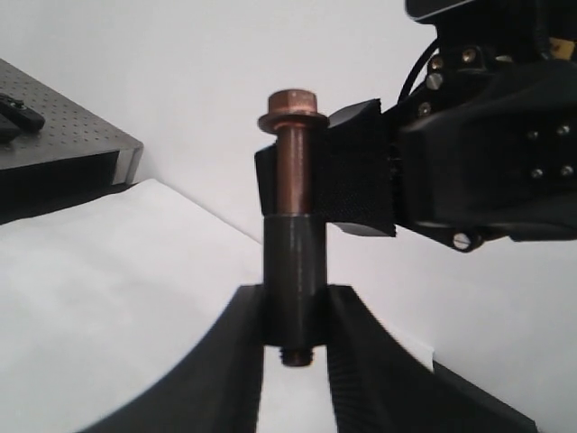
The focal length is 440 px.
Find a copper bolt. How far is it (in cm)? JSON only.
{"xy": [291, 117], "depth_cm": 12.3}
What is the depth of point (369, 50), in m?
0.64
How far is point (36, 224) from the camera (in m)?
0.57
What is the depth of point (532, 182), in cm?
13.6
